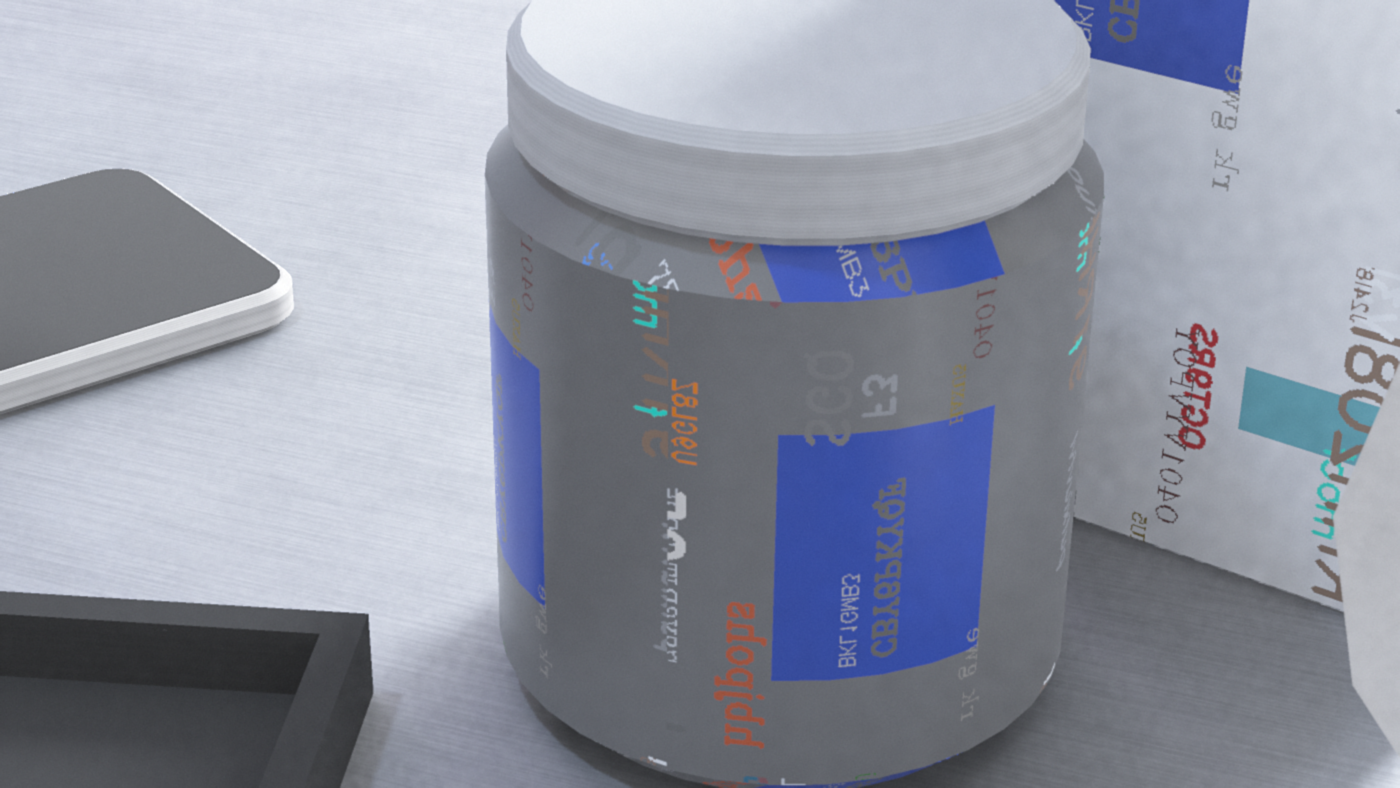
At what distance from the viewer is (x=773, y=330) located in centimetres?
31.2

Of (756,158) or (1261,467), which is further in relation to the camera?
(1261,467)

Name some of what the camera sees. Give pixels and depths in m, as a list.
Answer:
- jar (789, 374): 0.315 m

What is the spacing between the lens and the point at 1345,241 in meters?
0.369

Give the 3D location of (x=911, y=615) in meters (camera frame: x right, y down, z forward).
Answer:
(0.028, 0.029, 0.336)

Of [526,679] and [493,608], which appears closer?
[526,679]

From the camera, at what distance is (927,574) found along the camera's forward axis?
1.095 feet

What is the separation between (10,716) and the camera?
0.363 metres

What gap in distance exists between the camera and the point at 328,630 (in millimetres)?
363

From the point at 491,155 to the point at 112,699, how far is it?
3.84 inches

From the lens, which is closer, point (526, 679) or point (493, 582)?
point (526, 679)

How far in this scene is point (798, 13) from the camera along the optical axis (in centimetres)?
34.1

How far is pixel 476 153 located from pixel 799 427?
244 millimetres

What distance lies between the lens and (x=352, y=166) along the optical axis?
0.541 m

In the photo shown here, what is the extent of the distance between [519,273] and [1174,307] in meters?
0.113

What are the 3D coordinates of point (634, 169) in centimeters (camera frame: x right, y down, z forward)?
(-0.8, -2.8, 31.2)

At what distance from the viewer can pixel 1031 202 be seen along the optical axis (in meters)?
0.325

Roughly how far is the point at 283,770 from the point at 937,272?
0.356 ft
